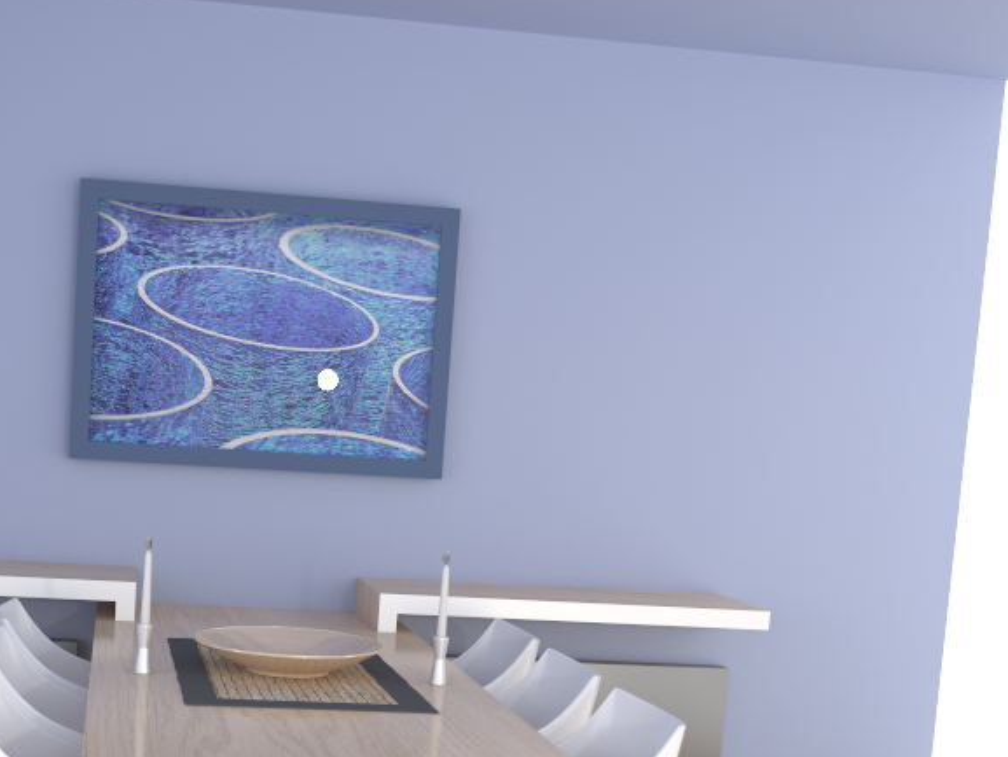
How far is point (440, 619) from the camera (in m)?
3.970
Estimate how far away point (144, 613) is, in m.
3.865
